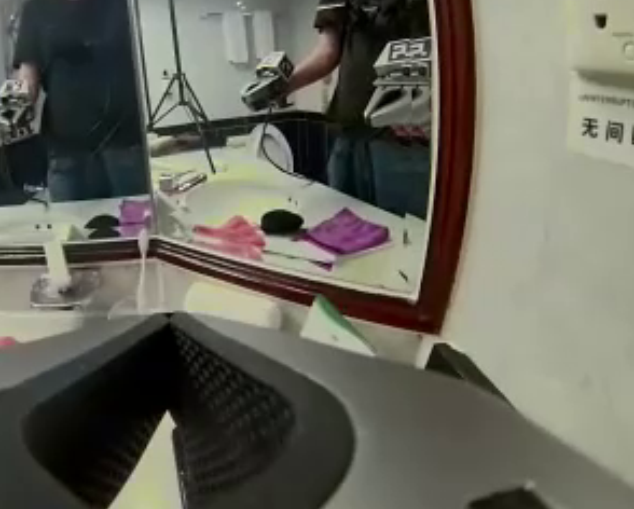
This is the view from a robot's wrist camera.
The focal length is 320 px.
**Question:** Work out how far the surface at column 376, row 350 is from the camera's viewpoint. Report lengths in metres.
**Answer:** The depth is 0.411 metres.

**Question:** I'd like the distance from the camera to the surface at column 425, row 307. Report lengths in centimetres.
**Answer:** 36.8 centimetres or so.

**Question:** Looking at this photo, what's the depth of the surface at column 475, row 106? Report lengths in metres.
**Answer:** About 0.266 metres from the camera.

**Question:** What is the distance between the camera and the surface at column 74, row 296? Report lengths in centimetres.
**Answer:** Maybe 37.7 centimetres.

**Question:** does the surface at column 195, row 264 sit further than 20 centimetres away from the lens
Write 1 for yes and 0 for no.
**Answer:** 1

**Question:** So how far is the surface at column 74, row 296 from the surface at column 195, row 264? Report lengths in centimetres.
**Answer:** Best guess: 17.9 centimetres.

